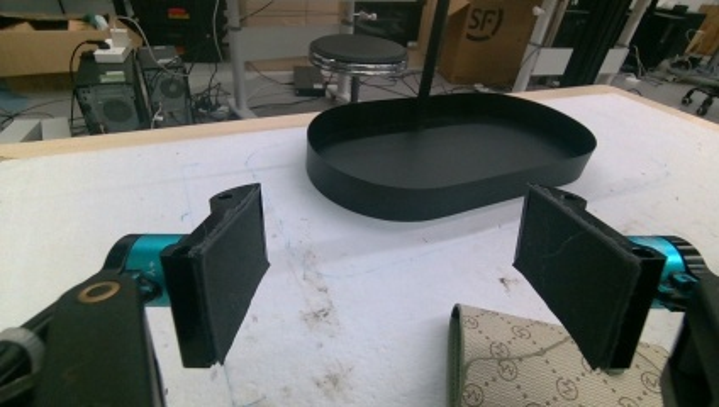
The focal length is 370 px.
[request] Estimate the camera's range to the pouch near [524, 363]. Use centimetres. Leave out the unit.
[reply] 15.8
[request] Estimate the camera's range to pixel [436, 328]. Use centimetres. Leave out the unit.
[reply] 20.4
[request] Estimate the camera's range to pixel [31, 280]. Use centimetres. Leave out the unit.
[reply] 20.3
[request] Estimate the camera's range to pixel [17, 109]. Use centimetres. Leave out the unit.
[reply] 170.7
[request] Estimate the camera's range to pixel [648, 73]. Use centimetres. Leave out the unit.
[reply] 318.1
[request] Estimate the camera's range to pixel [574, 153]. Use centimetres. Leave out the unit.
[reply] 38.6
